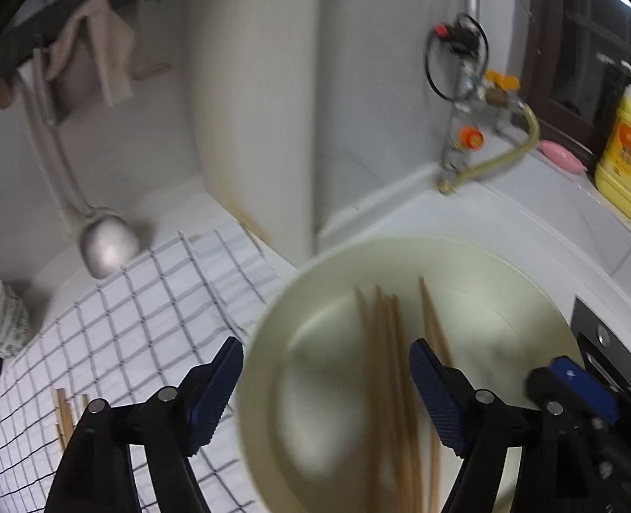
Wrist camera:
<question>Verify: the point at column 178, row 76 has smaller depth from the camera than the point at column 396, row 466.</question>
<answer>no</answer>
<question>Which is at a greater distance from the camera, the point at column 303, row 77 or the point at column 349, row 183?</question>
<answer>the point at column 349, row 183</answer>
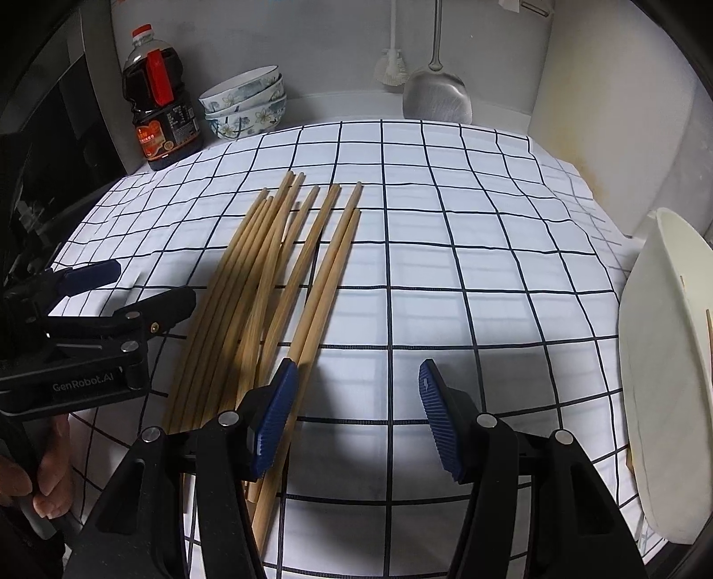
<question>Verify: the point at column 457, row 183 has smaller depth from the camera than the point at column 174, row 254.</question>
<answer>no</answer>
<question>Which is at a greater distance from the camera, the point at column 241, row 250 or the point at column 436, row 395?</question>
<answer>the point at column 241, row 250</answer>
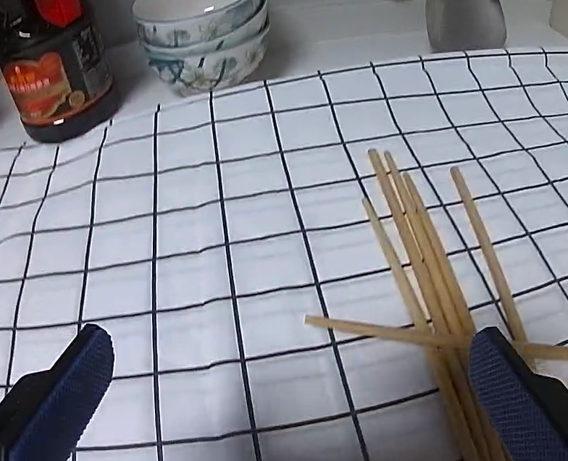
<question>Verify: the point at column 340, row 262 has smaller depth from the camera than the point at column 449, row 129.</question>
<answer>yes</answer>
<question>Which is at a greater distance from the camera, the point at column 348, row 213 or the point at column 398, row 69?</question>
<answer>the point at column 398, row 69</answer>
